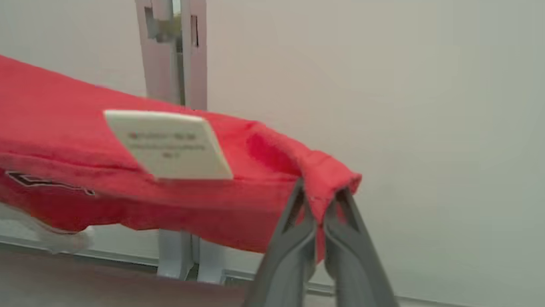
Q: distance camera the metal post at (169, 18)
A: Its depth is about 40.1 centimeters.
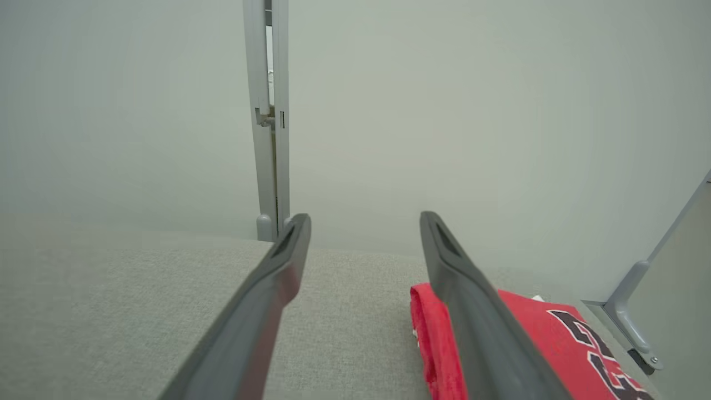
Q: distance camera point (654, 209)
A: Its depth is about 63.9 centimeters.
